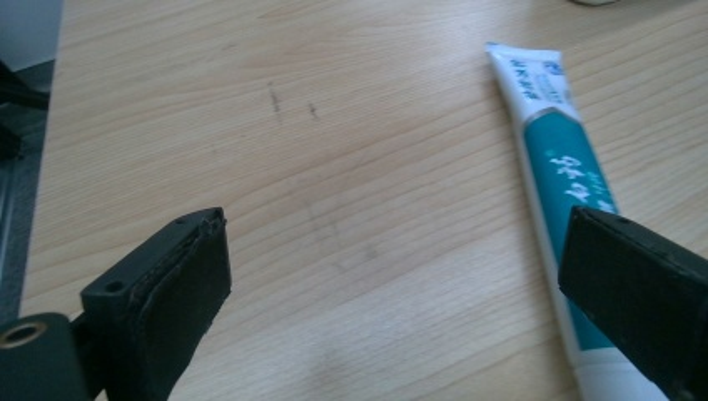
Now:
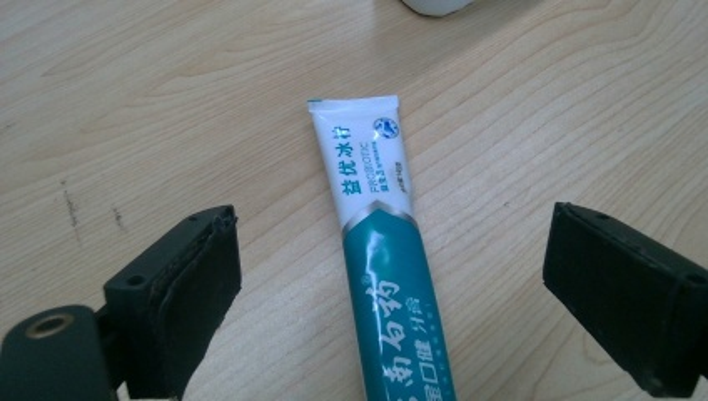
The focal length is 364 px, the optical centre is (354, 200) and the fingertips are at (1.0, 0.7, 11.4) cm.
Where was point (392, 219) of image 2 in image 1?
[566, 120]
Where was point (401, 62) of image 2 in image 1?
[560, 33]
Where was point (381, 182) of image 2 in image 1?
[555, 98]
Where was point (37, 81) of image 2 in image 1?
[254, 20]
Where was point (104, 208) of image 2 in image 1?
[301, 102]
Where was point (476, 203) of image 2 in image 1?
[634, 134]
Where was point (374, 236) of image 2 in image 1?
[554, 127]
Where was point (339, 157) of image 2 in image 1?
[518, 77]
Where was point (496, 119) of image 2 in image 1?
[652, 79]
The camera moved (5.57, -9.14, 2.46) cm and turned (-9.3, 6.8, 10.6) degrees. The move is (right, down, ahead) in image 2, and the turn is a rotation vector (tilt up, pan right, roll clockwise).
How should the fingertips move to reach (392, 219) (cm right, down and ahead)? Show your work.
In image 1: (566, 120)
Lens distortion: small
Corrected for the turn = (566, 120) rotated by (9.3, -6.8, -10.6) degrees = (499, 28)
Parallax in y = 28 - 219 = -191 px
Pixels from centre = 28 - 200 = -172 px
Depth = (focal length · move down - pixels from centre · move ahead) / parallax = (364 · (-9.14) - (-172) · 2.46) / (-191) = (-3326.96 - (-423.12)) / (-191) = -2903.84 / (-191) = 15.2 cm
Right of the camera = (x - centre x) · depth / focal length = (392 - 354) · 15.2 / 364 = 1.6 cm
Down from the camera = (y - centre y) · depth / focal length = (219 - 200) · 15.2 / 364 = 0.8 cm
Offset = (right, down, depth) - fingertips = (1.6, 0.8, 15.2) - (1.0, 0.7, 11.4) = (0.6, 0.1, 3.8) cm
Between the fingers? no
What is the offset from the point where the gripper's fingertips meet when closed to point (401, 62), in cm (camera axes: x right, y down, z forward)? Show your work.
In image 1: (560, 33)
Lens distortion: small
Corrected for the turn = (560, 33) rotated by (9.3, -6.8, -10.6) degrees = (483, -67)
Parallax in y = -67 - 62 = -129 px
Pixels from centre = -67 - 200 = -267 px
Depth = (focal length · move down - pixels from centre · move ahead) / parallax = (364 · (-9.14) - (-267) · 2.46) / (-129) = (-3326.96 - (-656.82)) / (-129) = -2670.14 / (-129) = 20.7 cm
Right of the camera = (x - centre x) · depth / focal length = (401 - 354) · 20.7 / 364 = 2.7 cm
Down from the camera = (y - centre y) · depth / focal length = (62 - 200) · 20.7 / 364 = -7.8 cm
Offset = (right, down, depth) - fingertips = (2.7, -7.8, 20.7) - (1.0, 0.7, 11.4) = (1.7, -8.5, 9.3) cm
Between the fingers? no
